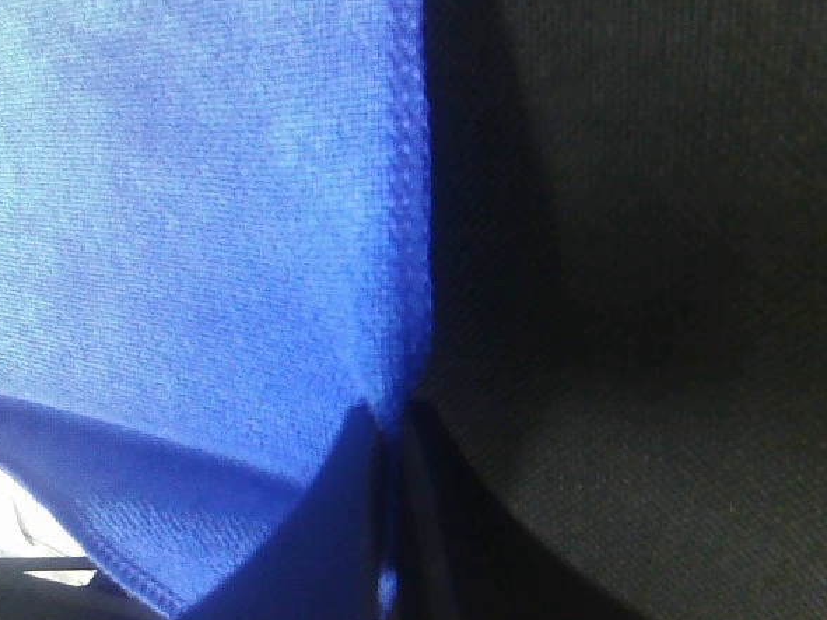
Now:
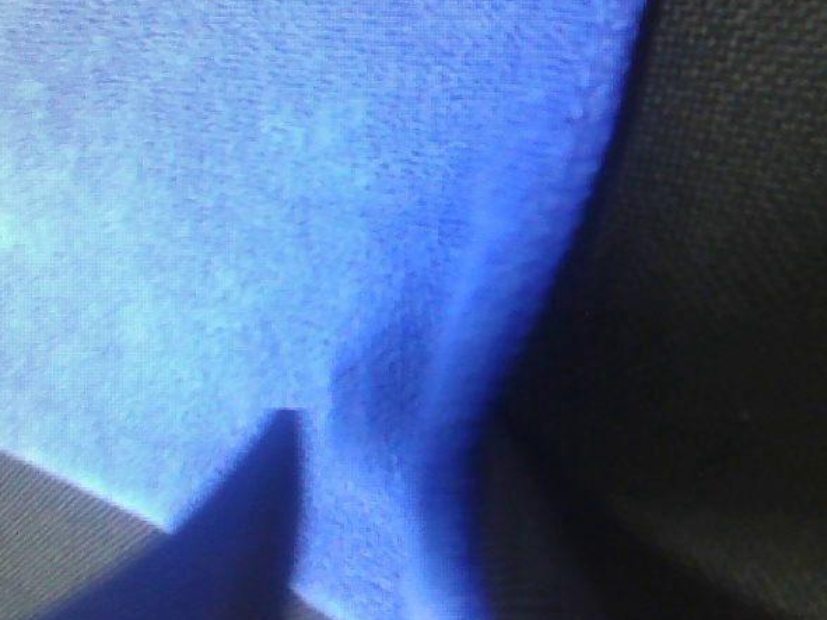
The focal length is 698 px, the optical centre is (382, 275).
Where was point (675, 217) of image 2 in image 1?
moved
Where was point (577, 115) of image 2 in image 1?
moved
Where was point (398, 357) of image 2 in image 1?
moved
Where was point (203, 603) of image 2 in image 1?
on the gripper
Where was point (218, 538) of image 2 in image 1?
on the gripper
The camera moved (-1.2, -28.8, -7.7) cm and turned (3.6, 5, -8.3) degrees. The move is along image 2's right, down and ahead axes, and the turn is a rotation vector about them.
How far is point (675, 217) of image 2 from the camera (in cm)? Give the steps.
Match in image 1: it moved, so can't triangulate
Estimated depth ≈ 9.5 cm
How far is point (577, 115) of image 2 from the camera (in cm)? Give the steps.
Match in image 1: it moved, so can't triangulate
Estimated depth ≈ 9.9 cm
